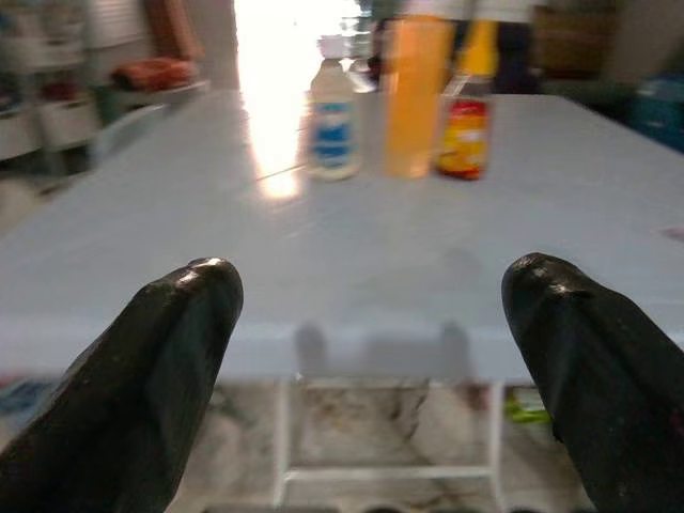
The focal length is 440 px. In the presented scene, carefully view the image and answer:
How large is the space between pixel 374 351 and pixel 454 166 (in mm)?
264

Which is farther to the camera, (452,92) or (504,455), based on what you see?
(504,455)

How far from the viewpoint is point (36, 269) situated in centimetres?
31.2

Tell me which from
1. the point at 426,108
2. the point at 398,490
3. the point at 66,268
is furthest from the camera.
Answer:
the point at 398,490

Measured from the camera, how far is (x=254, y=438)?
3.250ft

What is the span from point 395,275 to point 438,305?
4.2cm

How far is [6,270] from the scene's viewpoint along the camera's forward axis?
12.26 inches

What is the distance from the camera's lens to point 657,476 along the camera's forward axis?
0.059 m

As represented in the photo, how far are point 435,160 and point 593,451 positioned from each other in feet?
1.351

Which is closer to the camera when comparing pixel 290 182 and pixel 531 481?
pixel 290 182

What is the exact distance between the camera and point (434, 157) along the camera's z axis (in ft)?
1.492

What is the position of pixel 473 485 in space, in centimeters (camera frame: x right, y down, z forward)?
(25.2, 45.4, 85.3)

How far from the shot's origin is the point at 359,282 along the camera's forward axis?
0.294 metres

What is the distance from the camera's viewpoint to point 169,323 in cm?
6.9

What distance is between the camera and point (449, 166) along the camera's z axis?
44.8cm

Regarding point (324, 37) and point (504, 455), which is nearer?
point (324, 37)

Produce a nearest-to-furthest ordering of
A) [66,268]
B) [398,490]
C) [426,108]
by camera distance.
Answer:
[66,268], [426,108], [398,490]

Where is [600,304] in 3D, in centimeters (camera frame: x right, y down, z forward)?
(4.2, 0.8, 7.2)

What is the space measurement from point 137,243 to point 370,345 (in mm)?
215

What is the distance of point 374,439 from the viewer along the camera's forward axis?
0.954 metres

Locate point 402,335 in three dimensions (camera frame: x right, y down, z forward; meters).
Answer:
(0.032, 0.045, 0.248)

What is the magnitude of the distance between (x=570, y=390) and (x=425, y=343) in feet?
0.569

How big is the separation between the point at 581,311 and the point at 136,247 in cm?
33.6
